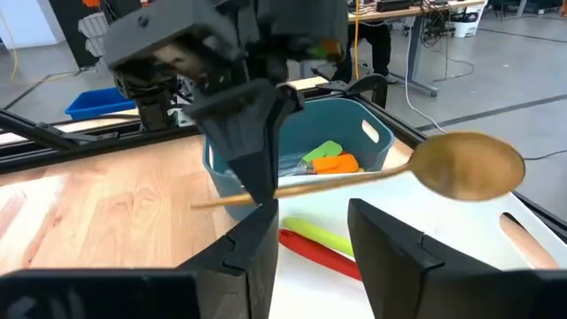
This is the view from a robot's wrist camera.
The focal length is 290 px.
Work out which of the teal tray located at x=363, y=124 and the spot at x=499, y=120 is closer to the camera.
the teal tray located at x=363, y=124
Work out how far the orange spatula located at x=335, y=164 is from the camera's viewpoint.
about 36.2 centimeters
